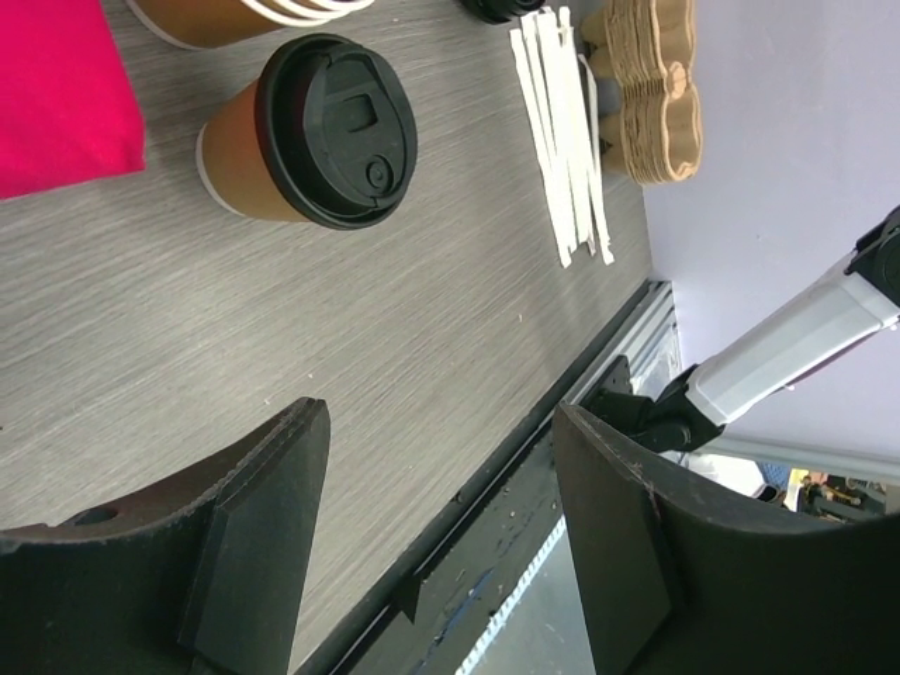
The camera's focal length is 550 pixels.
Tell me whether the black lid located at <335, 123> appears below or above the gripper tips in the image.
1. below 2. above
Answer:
2
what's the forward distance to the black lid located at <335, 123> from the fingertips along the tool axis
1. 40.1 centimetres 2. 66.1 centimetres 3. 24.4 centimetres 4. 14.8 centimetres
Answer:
4
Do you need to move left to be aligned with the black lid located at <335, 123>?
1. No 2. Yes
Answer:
2
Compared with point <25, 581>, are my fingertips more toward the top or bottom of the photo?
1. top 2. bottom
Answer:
1
